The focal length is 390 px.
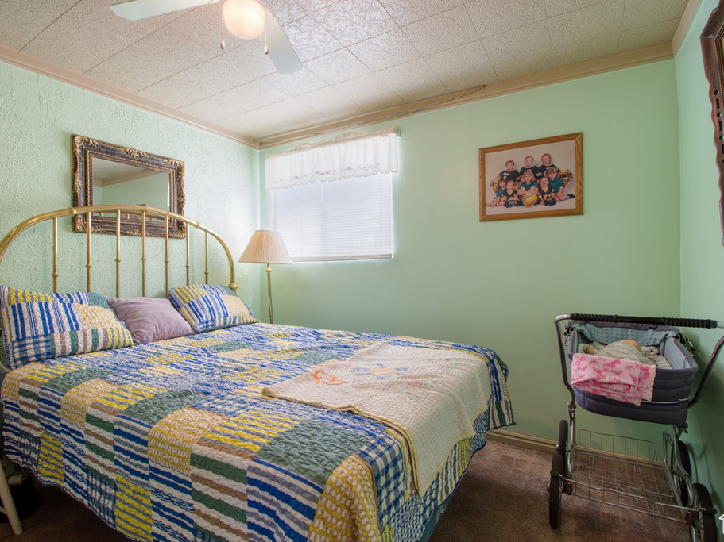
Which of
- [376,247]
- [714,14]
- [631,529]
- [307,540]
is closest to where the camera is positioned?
[307,540]

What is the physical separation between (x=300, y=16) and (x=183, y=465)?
6.53 ft

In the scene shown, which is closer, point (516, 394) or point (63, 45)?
point (63, 45)

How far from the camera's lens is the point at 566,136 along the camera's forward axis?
2.47 metres

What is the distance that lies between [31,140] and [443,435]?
8.96ft

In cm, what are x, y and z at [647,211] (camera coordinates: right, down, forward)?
(163, -34, 228)

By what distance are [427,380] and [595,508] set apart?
118 centimetres

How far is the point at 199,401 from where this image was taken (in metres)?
1.31

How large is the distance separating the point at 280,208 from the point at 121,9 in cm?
224

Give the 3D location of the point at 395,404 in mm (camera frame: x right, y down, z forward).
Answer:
(106, 430, 1247)

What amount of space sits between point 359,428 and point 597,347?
1481mm

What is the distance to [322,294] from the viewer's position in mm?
3434

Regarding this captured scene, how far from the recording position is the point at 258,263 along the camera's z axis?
3.11 m

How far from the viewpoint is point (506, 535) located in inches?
66.0

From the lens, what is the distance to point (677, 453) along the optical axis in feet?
5.86

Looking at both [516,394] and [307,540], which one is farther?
[516,394]

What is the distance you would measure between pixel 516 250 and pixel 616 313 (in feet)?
2.21

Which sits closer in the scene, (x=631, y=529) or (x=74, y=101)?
(x=631, y=529)

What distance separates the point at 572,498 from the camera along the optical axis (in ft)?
6.40

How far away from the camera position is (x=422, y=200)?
2950 mm

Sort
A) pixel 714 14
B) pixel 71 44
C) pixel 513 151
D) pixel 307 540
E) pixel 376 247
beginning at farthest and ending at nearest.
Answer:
pixel 376 247 > pixel 513 151 > pixel 71 44 > pixel 714 14 > pixel 307 540

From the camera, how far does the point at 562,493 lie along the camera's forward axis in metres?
1.88

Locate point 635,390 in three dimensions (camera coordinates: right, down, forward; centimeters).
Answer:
(100, 44, 145)
